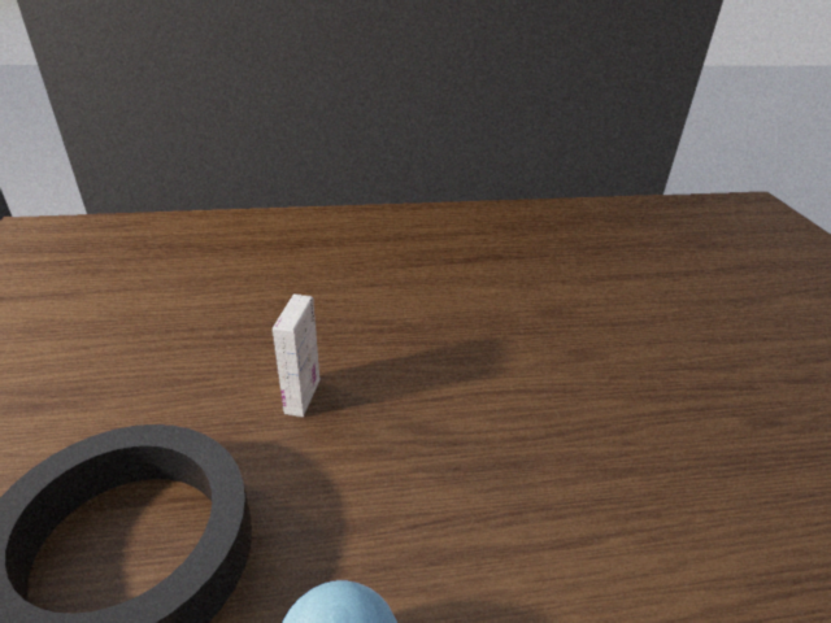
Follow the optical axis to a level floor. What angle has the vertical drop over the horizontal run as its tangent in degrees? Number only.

36

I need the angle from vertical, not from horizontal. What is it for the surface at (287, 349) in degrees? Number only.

0

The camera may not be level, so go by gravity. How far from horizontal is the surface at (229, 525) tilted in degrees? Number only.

0

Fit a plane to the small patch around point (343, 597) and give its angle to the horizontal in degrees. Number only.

22

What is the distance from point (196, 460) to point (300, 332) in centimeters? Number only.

8

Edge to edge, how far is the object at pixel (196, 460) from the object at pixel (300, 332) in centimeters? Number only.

5

